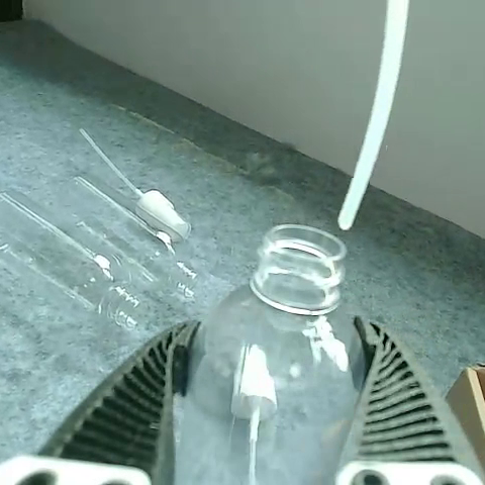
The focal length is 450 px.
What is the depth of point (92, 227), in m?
0.324
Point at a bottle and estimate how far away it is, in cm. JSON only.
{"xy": [275, 378], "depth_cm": 9.2}
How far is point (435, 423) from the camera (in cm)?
8.4
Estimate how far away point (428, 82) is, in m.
0.410
